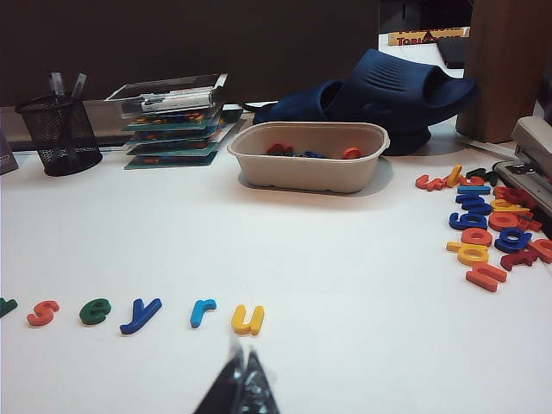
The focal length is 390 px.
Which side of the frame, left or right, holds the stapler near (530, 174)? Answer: Right.
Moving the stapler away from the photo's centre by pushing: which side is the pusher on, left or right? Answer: Left.
